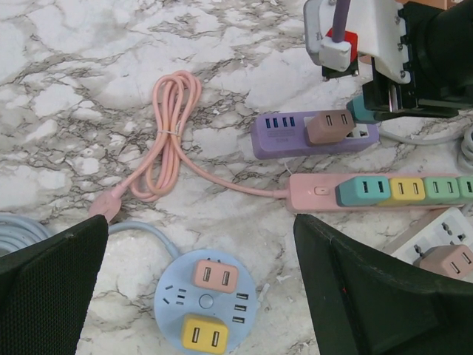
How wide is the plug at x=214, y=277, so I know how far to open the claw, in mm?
27

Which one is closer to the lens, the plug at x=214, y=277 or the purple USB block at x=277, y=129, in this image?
plug

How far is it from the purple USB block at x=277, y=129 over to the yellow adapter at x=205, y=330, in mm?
238

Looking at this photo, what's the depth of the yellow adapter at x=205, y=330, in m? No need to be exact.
0.28

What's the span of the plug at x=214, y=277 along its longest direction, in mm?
41

